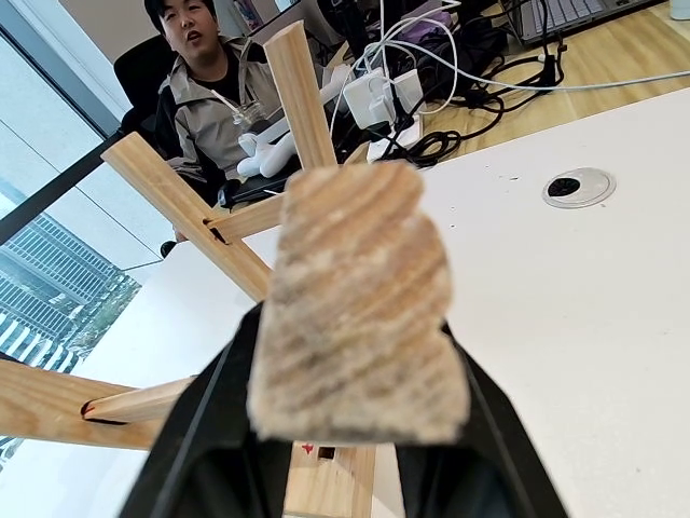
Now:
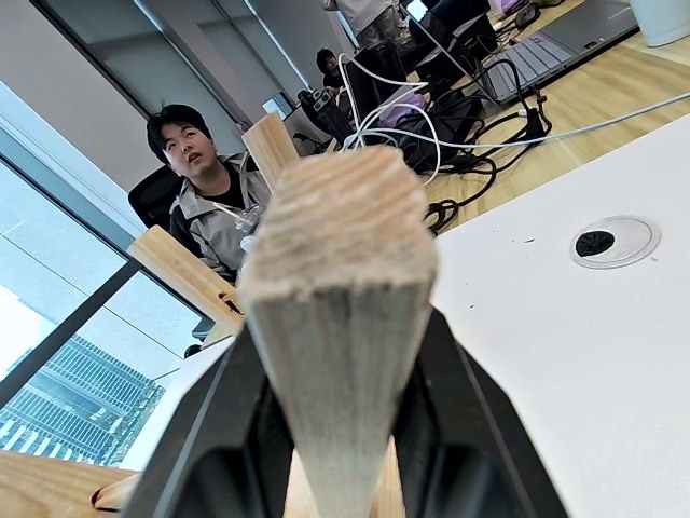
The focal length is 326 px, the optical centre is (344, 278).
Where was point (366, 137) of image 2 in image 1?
[386, 48]
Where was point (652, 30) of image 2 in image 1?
[678, 3]
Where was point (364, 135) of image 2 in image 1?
[385, 46]
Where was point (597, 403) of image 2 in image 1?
[527, 299]
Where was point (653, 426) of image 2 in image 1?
[561, 316]
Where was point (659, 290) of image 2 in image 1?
[598, 229]
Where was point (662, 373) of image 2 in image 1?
[579, 284]
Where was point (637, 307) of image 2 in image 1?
[578, 238]
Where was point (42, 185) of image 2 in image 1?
[16, 37]
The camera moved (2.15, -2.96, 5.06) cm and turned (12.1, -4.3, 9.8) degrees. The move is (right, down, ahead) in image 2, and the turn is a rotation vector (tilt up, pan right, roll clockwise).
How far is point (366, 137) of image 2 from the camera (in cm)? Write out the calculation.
In image 1: (386, 48)
Lens distortion: small
Without the rotation = (386, 48) rotated by (-12.1, 4.3, -9.8) degrees = (375, 132)
Shift in x = 375 - 366 = 9 px, too small to triangulate
Estimated depth ≈ 55.3 cm
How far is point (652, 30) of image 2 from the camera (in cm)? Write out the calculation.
In image 1: (678, 3)
Lens distortion: too large to triangulate
Estimated depth ≈ 40.5 cm
